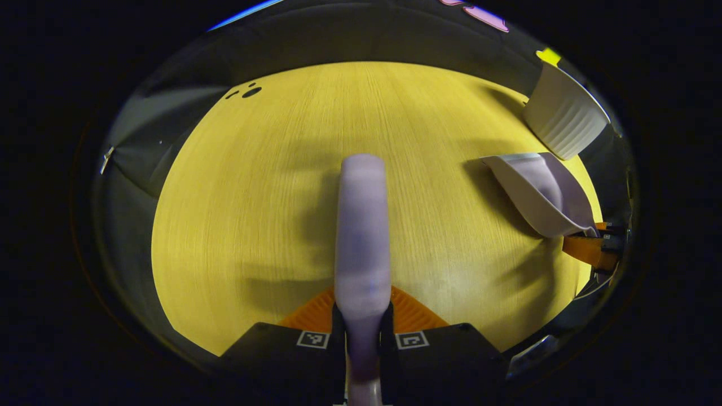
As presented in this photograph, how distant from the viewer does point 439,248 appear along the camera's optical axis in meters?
0.16

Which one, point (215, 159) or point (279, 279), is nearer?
point (279, 279)

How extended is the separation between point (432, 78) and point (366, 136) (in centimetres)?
28.4

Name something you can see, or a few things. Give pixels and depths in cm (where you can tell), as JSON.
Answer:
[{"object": "dustpan", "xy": [541, 192]}, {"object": "broom", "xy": [362, 225], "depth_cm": 11.7}, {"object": "table", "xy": [237, 225], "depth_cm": 17.3}]

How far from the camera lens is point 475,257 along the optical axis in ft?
0.51

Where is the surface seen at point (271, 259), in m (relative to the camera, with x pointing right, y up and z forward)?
(-0.090, -0.061, 0.160)

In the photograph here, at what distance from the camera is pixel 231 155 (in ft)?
0.69

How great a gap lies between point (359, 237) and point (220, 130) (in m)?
0.35

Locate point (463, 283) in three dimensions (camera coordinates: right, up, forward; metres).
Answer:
(0.105, -0.090, 0.147)

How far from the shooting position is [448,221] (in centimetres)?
17.2

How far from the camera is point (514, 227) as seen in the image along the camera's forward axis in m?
0.17

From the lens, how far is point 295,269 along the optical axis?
15.6 cm

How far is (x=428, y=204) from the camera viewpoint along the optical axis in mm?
179

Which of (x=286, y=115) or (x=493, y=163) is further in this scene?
(x=286, y=115)

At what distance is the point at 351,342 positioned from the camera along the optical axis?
0.09 metres

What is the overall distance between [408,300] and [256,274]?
0.488 ft

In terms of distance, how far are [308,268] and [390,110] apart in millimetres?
258

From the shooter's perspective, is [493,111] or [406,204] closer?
[406,204]
